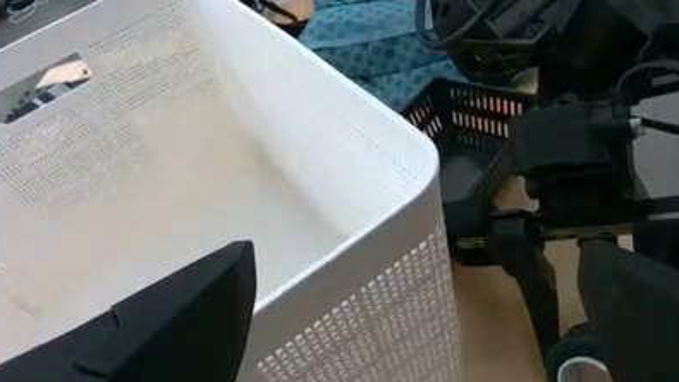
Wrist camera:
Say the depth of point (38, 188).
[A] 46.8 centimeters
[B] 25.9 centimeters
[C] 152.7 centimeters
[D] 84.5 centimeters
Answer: A
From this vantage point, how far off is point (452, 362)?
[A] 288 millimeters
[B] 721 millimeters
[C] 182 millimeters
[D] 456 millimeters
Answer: A
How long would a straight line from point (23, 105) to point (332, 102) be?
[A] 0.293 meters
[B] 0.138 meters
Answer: A
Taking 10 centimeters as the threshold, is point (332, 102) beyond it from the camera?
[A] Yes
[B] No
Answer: A
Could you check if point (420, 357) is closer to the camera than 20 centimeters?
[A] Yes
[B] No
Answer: B
